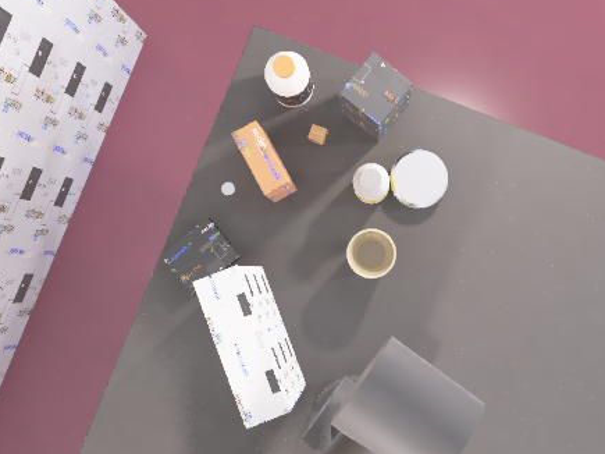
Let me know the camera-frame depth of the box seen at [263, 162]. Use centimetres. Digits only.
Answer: 147
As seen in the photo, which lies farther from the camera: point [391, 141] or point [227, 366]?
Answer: point [391, 141]
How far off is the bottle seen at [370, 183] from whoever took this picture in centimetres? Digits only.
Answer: 150
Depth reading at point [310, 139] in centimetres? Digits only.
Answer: 161
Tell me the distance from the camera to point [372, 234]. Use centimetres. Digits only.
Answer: 156
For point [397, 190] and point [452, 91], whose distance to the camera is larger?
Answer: point [452, 91]
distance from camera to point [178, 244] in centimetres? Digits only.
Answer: 161
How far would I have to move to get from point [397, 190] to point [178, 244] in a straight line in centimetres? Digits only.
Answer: 33
